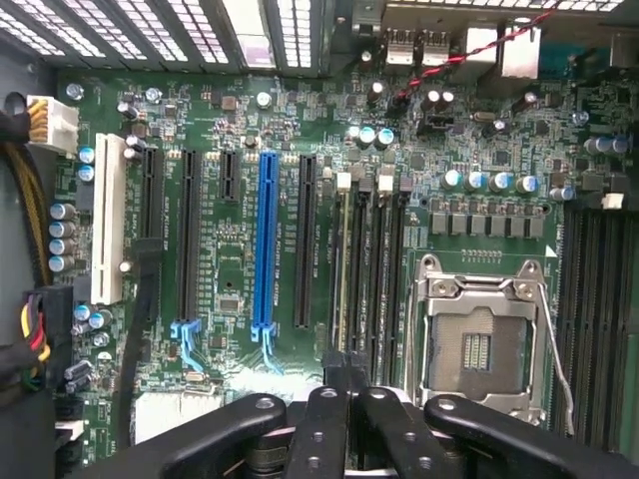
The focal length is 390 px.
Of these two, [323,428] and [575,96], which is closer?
[323,428]

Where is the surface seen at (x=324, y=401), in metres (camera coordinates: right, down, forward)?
(0.002, 0.042, 0.105)

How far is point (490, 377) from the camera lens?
8.34 inches

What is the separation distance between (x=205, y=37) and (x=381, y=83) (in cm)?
9.1

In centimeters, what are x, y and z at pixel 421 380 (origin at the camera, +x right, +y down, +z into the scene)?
(5.6, 7.4, 21.2)

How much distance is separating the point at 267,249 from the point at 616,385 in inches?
8.02

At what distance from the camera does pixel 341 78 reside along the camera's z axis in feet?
0.69

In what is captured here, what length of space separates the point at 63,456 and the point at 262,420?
0.18 m

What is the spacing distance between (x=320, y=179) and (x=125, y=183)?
104mm

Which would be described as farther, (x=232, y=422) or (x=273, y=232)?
(x=273, y=232)

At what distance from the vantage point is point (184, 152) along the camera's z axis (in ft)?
0.66

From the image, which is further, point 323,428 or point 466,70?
point 466,70

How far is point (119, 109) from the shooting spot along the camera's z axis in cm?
19.7

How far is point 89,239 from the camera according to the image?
8.28 inches

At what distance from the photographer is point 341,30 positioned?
0.617ft

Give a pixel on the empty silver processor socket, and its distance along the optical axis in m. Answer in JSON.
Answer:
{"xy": [479, 339], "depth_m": 0.212}

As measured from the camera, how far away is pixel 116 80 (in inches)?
8.17

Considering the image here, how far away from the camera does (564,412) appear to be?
211 mm
